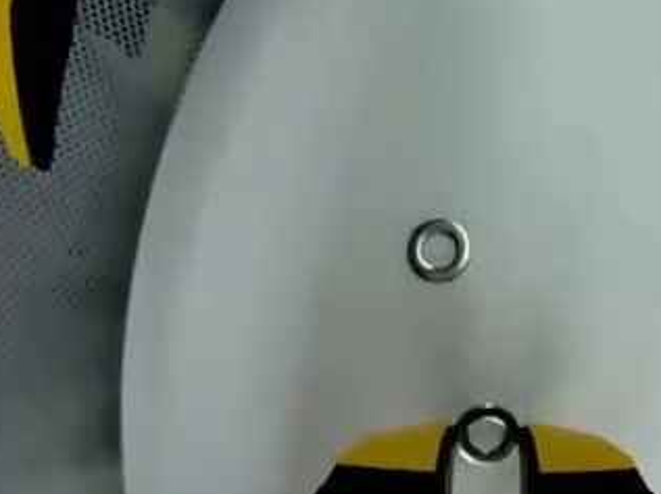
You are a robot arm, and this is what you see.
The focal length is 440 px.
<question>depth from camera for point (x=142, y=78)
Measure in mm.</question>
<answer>183 millimetres</answer>
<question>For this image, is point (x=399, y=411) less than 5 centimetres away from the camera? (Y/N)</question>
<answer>N</answer>
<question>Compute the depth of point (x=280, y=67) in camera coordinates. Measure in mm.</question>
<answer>163 millimetres</answer>
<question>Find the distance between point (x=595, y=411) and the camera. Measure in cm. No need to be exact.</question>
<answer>11 centimetres</answer>
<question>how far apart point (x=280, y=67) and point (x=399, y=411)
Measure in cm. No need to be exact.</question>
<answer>13 centimetres</answer>
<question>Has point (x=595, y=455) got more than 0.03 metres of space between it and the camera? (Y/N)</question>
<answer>Y</answer>
